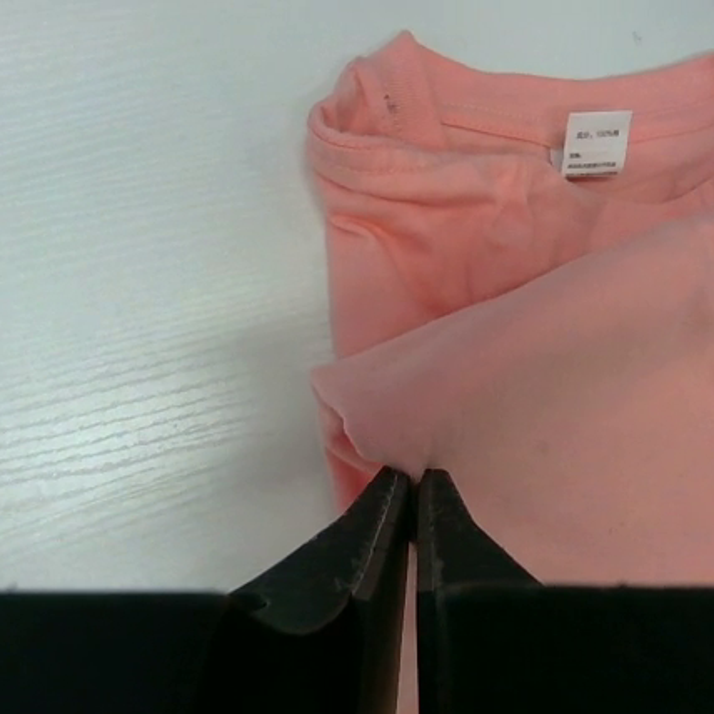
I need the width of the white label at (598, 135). About 2 cm
